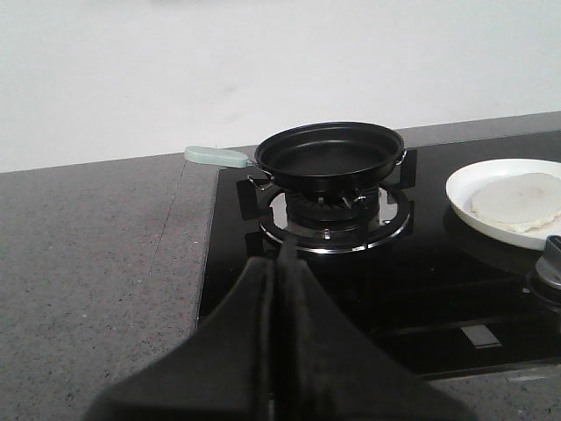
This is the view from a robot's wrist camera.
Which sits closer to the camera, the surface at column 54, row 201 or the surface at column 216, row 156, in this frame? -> The surface at column 216, row 156
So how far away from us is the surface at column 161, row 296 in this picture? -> 42.0 centimeters
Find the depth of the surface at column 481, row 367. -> 31.1 centimeters
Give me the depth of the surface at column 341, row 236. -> 45.4 centimeters
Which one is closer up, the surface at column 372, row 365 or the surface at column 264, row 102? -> The surface at column 372, row 365
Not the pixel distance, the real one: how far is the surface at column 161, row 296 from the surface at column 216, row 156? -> 14.6 centimeters
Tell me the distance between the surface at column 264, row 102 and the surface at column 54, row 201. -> 35.9 centimeters
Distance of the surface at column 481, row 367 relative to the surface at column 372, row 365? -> 29.2 centimeters
